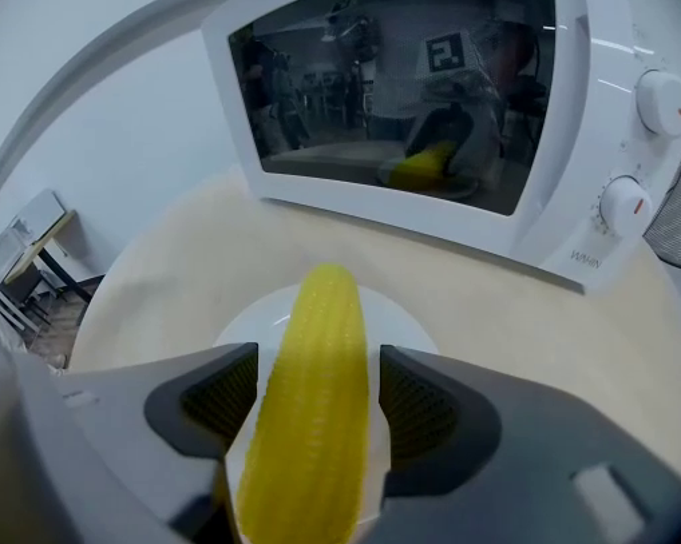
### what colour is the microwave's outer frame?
The microwave's frame is white.

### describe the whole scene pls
A wide-angle wrist view looks over a pale, rounded tabletop with a white plate and a yellow corn cob between dark gripper pads. A white microwave with two knobs stands behind, and its dark door reflects the gripper and the room. Off to the left there's a white wall and some furniture in the background.

### Work out whether the surface at (277, 86) or the microwave at (428, 90) is the more distant one.
the surface at (277, 86)

### Tell me the distance from the camera to the surface at (183, 246). Give it in cm.
about 22.9 cm

### What depth would a depth sensor at the camera report for the surface at (274, 116)? Give it in cm.
about 17.0 cm

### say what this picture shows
A gripper's two jaws are on either side of a yellow corn cob over a white plate, with a microwave behind it.

